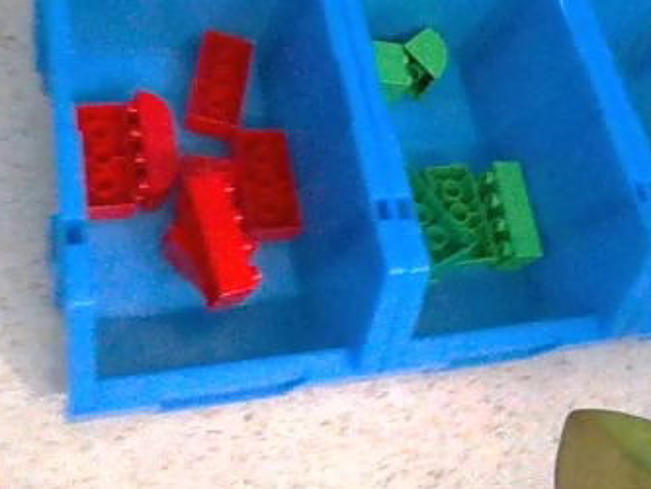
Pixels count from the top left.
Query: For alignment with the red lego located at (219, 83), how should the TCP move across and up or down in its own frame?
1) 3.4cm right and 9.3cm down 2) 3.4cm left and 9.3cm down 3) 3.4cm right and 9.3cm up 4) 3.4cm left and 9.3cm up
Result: 2) 3.4cm left and 9.3cm down
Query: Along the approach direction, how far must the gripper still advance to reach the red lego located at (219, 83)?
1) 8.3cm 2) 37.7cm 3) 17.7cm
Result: 2) 37.7cm
